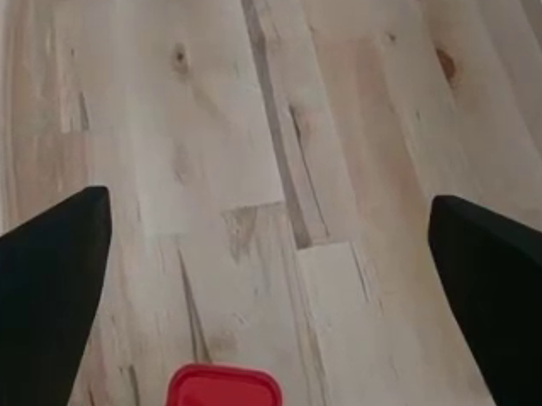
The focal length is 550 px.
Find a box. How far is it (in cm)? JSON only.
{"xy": [223, 394], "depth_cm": 22.6}
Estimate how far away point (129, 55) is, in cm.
38.1
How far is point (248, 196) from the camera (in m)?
0.346
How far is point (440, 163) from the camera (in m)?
0.361
